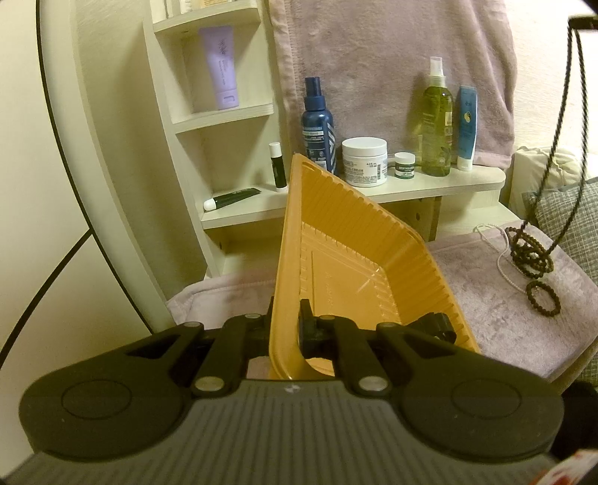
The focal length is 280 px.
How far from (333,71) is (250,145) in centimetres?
16.3

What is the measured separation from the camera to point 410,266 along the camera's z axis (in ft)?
1.07

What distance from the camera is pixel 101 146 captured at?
367mm

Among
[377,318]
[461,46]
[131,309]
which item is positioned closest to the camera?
[377,318]

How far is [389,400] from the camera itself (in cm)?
5.3

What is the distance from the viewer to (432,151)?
1.186ft

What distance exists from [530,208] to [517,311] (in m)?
0.28

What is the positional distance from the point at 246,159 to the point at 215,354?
372mm

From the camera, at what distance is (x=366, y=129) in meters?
0.38

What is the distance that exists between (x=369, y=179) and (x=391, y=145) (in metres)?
0.09

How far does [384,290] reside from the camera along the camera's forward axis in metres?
0.33

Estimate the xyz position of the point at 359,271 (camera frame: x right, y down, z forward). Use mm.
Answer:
(81, 41, 328)

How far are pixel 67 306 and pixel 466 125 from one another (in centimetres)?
67.4

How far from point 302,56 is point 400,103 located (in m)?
0.16

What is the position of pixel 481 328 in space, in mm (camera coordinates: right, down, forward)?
(217, 106, 253)

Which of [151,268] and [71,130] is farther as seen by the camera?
[151,268]

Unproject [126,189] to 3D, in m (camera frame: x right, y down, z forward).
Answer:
(-0.288, -0.082, 0.416)

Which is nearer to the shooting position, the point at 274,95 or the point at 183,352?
the point at 183,352

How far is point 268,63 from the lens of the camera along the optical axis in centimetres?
33.1

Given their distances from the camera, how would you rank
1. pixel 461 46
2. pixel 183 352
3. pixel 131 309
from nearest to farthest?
1. pixel 183 352
2. pixel 461 46
3. pixel 131 309

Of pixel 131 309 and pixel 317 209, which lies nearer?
pixel 317 209

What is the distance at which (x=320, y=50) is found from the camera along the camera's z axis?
12.27 inches

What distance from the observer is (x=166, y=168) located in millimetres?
412
